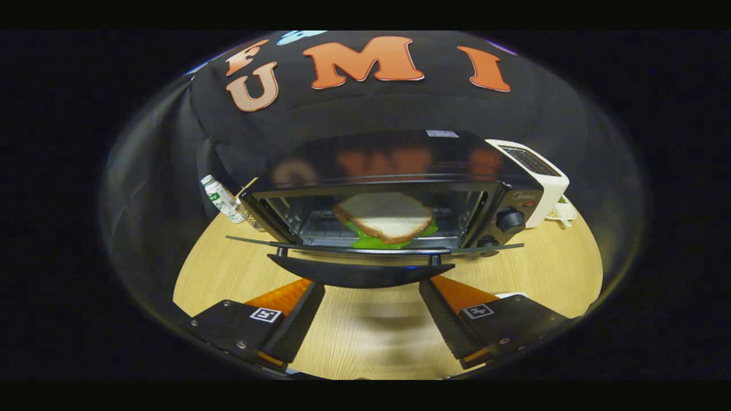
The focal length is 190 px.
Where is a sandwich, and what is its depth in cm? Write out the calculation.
Location: (389, 218)
Edges: (340, 220), (434, 220)
Span in pixels = 434 − 340 = 94 px
True span ≈ 15.0 cm
Distance = focal length × true span / span in pixels = 190 × 15.0 / 94 = 30.3 cm
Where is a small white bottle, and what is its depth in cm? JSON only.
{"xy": [217, 192], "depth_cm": 41.4}
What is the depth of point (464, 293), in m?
0.101
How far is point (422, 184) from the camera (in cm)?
17.9
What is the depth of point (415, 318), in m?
0.244
